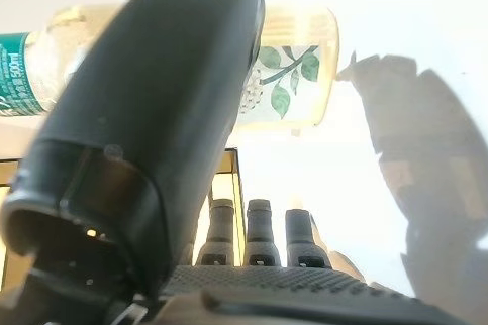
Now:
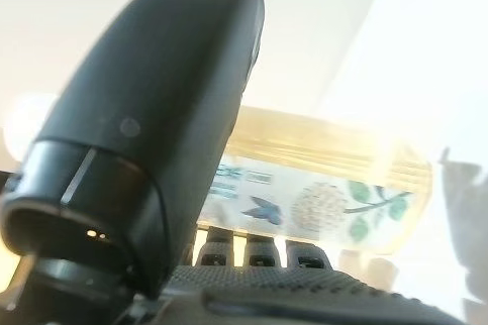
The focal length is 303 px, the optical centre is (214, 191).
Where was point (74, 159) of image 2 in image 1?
on the gripper
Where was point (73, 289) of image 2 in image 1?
on the gripper
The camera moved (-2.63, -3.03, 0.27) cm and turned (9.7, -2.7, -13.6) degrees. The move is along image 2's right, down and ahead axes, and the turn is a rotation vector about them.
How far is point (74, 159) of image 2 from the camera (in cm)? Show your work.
In image 1: it moves with the camera, so can't triangulate
Depth ≈ 5.1 cm
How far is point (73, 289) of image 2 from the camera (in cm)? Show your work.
In image 1: it moves with the camera, so can't triangulate
Depth ≈ 5.2 cm
